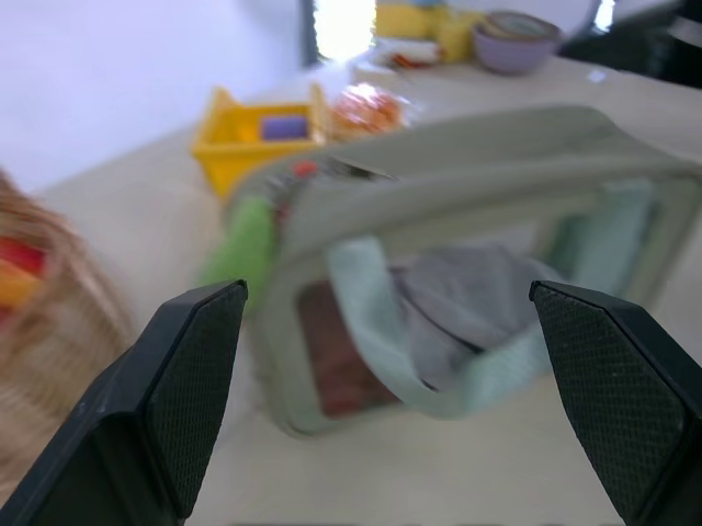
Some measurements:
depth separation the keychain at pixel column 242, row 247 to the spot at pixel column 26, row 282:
8.4 cm.
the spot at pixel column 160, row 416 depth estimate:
6.1 cm.
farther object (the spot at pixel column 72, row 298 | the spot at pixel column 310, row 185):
The spot at pixel column 72, row 298.
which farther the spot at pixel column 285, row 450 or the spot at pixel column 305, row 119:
The spot at pixel column 305, row 119.
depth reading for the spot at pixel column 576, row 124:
25.4 cm.
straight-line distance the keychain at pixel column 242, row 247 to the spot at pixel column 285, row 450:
14.7 cm.
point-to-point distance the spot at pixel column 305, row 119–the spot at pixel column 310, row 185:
29.4 cm.
